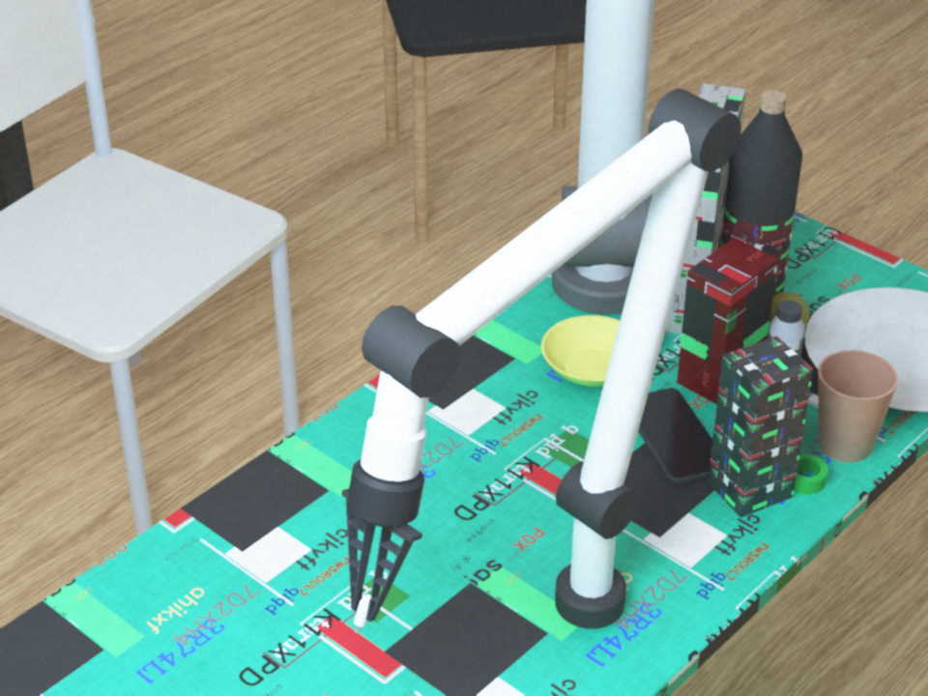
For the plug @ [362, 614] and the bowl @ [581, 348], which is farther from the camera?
bowl
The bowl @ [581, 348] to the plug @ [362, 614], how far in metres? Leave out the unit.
0.73
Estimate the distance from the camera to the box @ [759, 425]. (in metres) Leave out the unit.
1.94
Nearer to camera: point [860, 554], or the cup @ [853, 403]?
cup @ [853, 403]
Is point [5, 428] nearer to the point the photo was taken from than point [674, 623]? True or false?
False.
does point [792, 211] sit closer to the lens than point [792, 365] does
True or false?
False.
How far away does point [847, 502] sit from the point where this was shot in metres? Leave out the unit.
2.04
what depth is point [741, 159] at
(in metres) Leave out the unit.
2.17
